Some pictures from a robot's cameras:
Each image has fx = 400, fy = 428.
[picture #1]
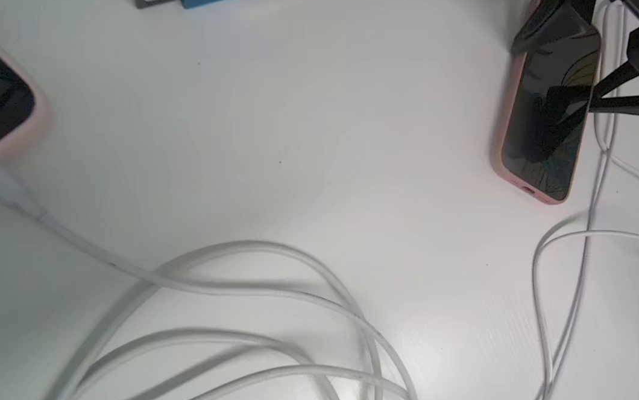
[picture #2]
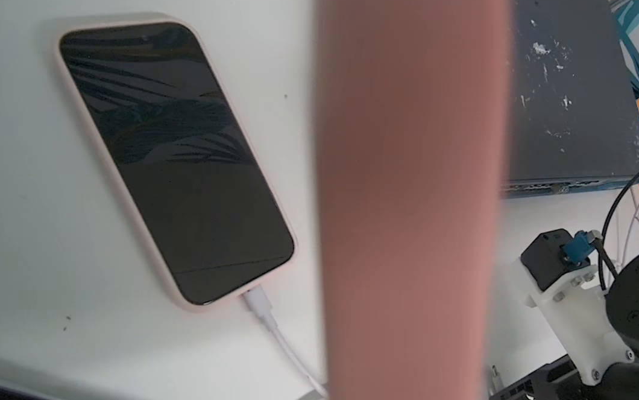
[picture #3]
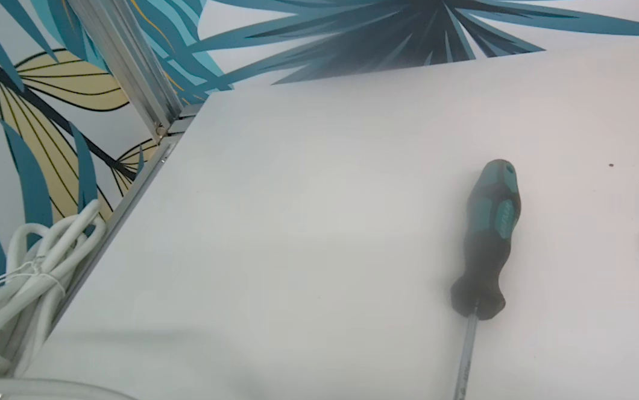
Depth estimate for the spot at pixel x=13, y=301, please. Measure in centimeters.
Somewhere near 27.5 cm.
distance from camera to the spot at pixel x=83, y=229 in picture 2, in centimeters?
21.8 cm or so.
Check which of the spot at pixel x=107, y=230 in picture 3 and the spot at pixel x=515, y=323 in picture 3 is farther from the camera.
I'd go with the spot at pixel x=107, y=230 in picture 3.
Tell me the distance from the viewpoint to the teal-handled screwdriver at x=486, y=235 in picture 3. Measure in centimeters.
The teal-handled screwdriver at x=486, y=235 in picture 3 sits about 19.6 cm away.
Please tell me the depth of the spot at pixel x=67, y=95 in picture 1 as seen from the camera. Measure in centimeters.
Depth: 20.9 cm.
